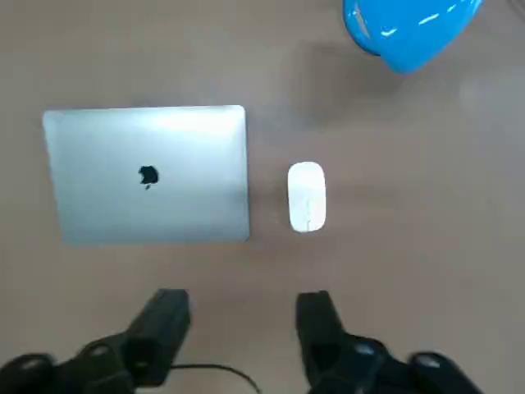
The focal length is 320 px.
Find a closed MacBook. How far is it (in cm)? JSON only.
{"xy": [145, 175], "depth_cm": 49.2}
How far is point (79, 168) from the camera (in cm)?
49.0
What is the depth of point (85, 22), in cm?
45.8
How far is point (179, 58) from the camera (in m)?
0.471
